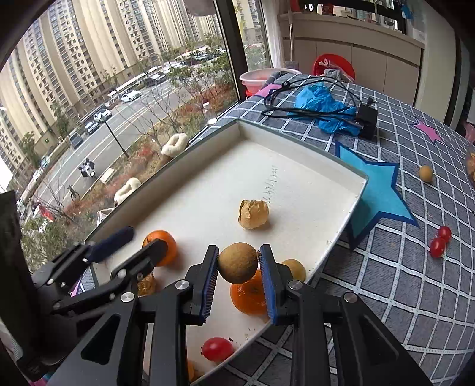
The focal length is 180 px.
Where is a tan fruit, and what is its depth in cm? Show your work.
Pixel: (238, 259)
Opposite edges: (238, 242), (238, 284)
Apparent size = 284 − 242 = 42 px
Real size ≈ 2.6 cm
Depth = focal length × real size / apparent size = 180 × 2.6 / 42 = 11.1 cm
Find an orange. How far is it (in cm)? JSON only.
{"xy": [248, 298], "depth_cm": 12.1}
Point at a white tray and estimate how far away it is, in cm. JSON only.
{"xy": [312, 192], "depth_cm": 19.7}
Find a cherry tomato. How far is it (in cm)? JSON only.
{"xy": [216, 349], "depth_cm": 10.6}
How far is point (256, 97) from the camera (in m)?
0.370
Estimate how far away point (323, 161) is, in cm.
19.8
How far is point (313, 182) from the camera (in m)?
0.205
